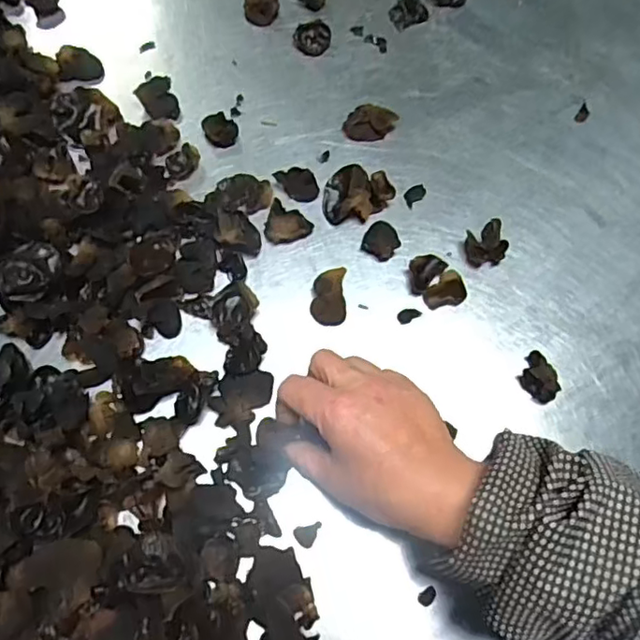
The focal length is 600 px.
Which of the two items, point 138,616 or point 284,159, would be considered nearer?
point 138,616

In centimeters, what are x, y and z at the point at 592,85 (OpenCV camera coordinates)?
(24.3, -20.9, 53.6)

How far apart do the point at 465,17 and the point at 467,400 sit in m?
0.366

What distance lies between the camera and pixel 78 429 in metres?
0.390

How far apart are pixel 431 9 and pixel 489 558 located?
0.489 m

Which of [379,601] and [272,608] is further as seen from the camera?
[379,601]

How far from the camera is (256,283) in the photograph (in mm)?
461

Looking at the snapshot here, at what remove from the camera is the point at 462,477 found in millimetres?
334

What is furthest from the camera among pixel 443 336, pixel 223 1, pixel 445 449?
pixel 223 1

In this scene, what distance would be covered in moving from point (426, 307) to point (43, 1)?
0.429 meters

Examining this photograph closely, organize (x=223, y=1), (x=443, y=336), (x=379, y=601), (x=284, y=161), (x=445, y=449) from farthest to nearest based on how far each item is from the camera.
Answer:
(x=223, y=1)
(x=284, y=161)
(x=443, y=336)
(x=379, y=601)
(x=445, y=449)

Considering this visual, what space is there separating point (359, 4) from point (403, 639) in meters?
0.525

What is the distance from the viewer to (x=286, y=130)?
508 millimetres

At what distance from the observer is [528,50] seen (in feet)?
1.798

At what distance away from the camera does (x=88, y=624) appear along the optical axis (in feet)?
1.103

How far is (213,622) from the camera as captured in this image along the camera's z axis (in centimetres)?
35.1

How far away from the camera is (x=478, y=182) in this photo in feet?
1.644

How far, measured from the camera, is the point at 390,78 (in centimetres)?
53.1

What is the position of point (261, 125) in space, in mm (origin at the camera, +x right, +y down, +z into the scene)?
(-50, -165, 511)

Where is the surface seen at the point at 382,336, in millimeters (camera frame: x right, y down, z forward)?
(46, 12, 447)

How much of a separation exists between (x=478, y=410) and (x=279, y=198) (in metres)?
0.224

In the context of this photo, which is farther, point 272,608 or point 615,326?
point 615,326

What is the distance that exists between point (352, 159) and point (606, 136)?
0.224m
